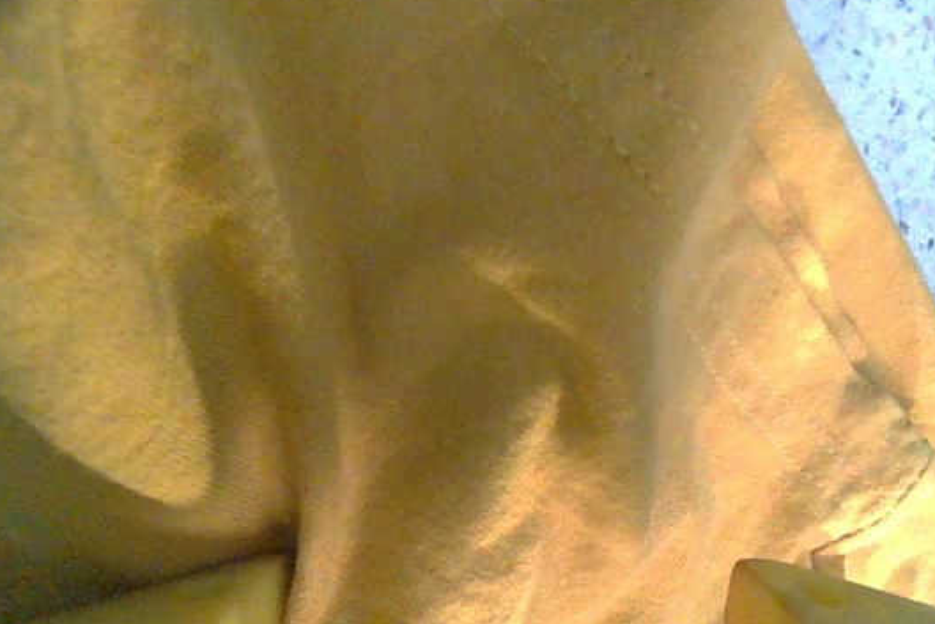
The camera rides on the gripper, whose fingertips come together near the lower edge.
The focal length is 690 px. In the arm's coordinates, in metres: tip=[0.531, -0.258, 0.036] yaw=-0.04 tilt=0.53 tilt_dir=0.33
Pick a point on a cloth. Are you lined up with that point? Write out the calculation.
Cloth: at (450, 261)
Where the gripper would land: (509, 591)
Error right in the image ≈ -0.002 m
Error up in the image ≈ 0.044 m
Image right, in the arm's axes = (cos(yaw), sin(yaw)) = (cos(-0.04), sin(-0.04)) = (0.999, -0.040)
Image up, in the arm's axes = (-sin(yaw), cos(yaw)) = (0.040, 0.999)
Move = error right · image right + error up · image up = -0.002 · (0.999, -0.040) + 0.044 · (0.040, 0.999) = (0.000, 0.044) m
Goal = tip + move = (0.531, -0.258) + (0.000, 0.044) = (0.531, -0.214) m
Length of the move = √(0.000² + 0.044²) = 0.044 m
Lined up (within 0.02 m)? 0.044 ≥ 0.02, so no
